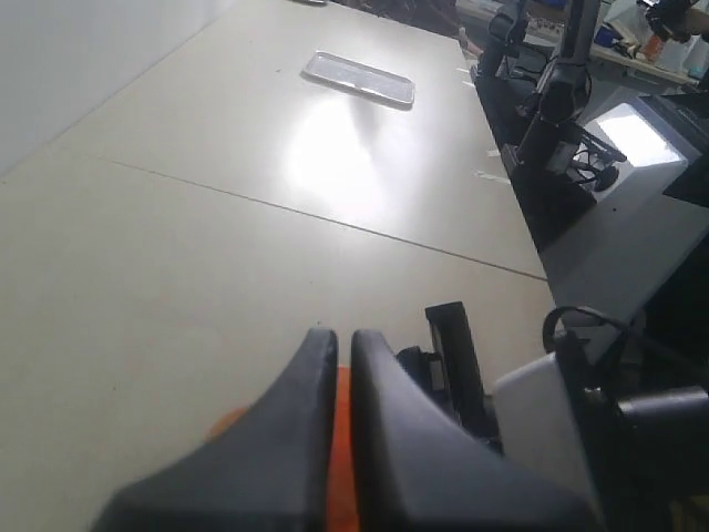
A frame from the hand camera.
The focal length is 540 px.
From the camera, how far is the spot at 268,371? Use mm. 498
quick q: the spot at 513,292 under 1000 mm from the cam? Yep
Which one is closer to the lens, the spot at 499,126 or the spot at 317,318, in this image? spot at 317,318
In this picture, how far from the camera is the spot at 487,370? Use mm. 592
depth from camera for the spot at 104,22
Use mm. 772
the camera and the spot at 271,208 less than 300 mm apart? Nope
